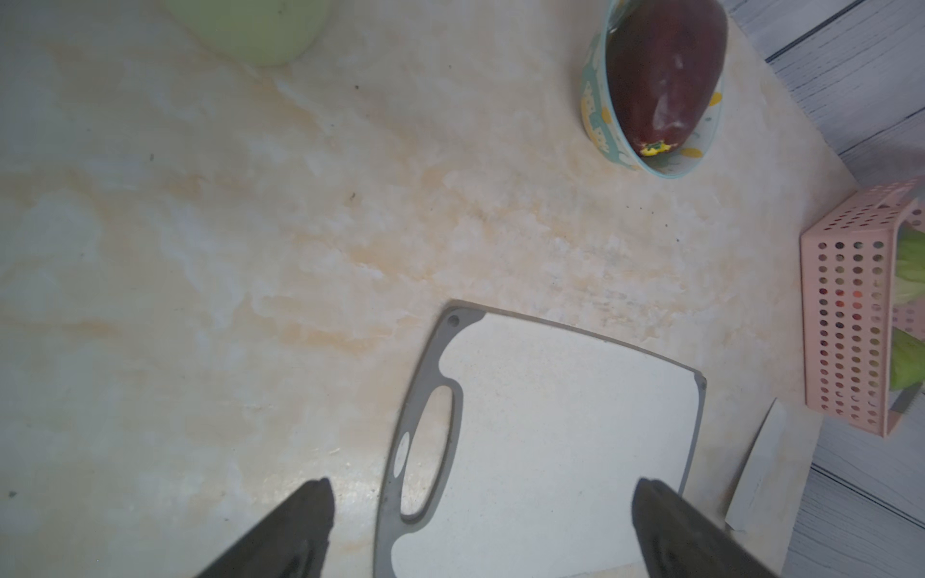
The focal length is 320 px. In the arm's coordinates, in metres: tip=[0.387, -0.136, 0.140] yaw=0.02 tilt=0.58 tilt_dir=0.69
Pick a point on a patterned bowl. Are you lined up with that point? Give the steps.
Patterned bowl: at (669, 165)
Where the gripper would land: (380, 364)
Error right in the picture ~ 0.202 m
Error up in the picture ~ 0.124 m
Picture right, in the arm's axes = (cos(yaw), sin(yaw)) = (cos(0.02), sin(0.02)) = (1.000, 0.020)
Picture up, in the arm's axes = (-sin(yaw), cos(yaw)) = (-0.020, 1.000)
Move = error right * picture right + error up * picture up = 0.202 * (1.000, 0.020) + 0.124 * (-0.020, 1.000) = (0.200, 0.128) m
Goal = tip + move = (0.387, -0.136) + (0.200, 0.128) = (0.587, -0.008) m
Length of the move = sqrt(0.200**2 + 0.128**2) = 0.237 m
Lined up (within 0.02 m)? 0.237 >= 0.02, so no
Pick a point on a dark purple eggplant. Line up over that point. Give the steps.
Dark purple eggplant: at (666, 46)
Where the gripper would land: (380, 364)
Error right in the picture ~ 0.155 m
Error up in the picture ~ 0.176 m
Picture right, in the arm's axes = (cos(yaw), sin(yaw)) = (cos(0.02), sin(0.02)) = (1.000, 0.020)
Picture up, in the arm's axes = (-sin(yaw), cos(yaw)) = (-0.020, 1.000)
Move = error right * picture right + error up * picture up = 0.155 * (1.000, 0.020) + 0.176 * (-0.020, 1.000) = (0.151, 0.179) m
Goal = tip + move = (0.387, -0.136) + (0.151, 0.179) = (0.538, 0.043) m
Length of the move = sqrt(0.151**2 + 0.179**2) = 0.234 m
Lined up before moving (within 0.02 m)? 0.234 >= 0.02, so no
